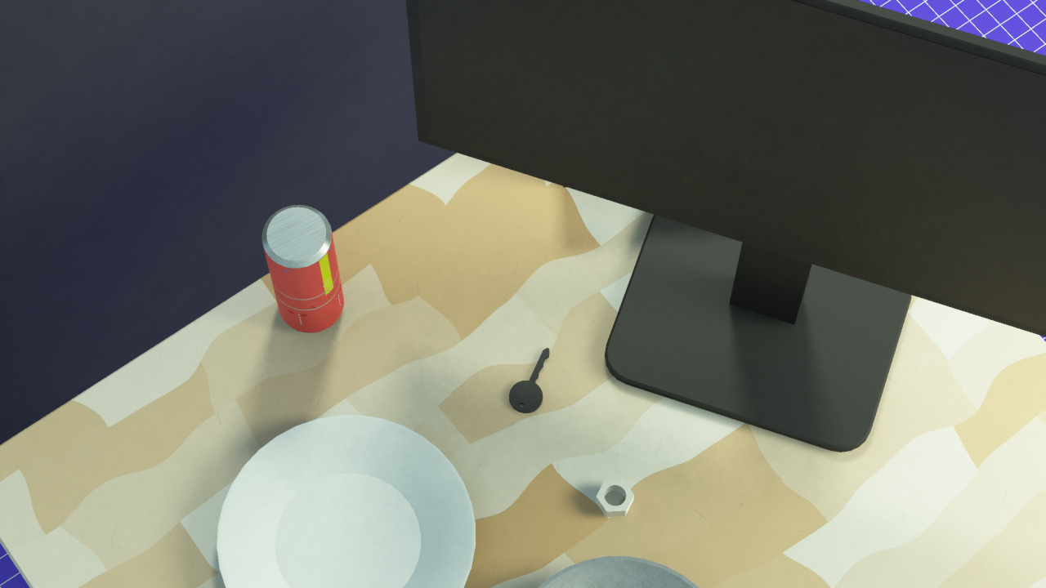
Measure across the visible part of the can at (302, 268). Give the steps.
Real size ~ 5.2 cm
Edge pixels: (271, 276), (337, 261)
Size in pixels = sqrt((337 - 271)**2 + (276 - 261)**2) = 68 px
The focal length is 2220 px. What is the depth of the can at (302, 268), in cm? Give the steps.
Distance = focal length * real size / size in pixels = 2220 * 5.2 / 68 = 169.8 cm
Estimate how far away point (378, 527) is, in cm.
172.1
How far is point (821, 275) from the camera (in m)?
1.80
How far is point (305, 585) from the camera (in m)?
1.70
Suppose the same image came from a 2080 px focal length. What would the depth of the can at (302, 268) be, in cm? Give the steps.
Distance = focal length * real size / size in pixels = 2080 * 5.2 / 68 = 159.1 cm
